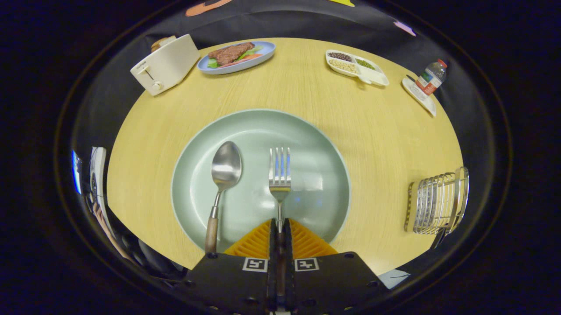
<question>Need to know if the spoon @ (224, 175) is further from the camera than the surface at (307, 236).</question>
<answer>yes</answer>
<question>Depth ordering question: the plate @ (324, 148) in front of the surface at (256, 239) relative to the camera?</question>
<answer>no</answer>
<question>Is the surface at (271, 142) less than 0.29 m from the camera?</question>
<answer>yes</answer>
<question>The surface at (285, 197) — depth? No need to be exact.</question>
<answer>That's 0.15 m.</answer>
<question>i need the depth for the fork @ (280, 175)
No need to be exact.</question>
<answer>I'd estimate 0.16 m.</answer>
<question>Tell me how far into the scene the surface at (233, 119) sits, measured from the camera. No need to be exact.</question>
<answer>The depth is 0.16 m.</answer>
